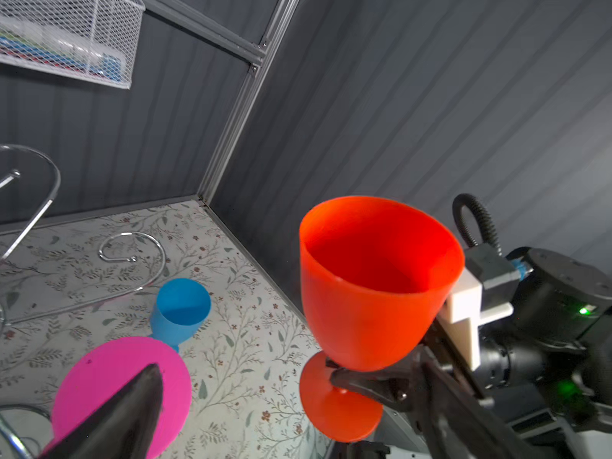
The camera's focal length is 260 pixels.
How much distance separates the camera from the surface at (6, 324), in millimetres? about 368 millimetres
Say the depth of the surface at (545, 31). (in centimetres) about 46.6 centimetres
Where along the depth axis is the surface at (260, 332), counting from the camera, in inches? about 24.9 inches
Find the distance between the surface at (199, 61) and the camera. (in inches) about 22.5 inches
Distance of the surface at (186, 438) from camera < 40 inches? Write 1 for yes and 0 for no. 1
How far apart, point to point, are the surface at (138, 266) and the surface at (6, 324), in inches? about 8.6 inches
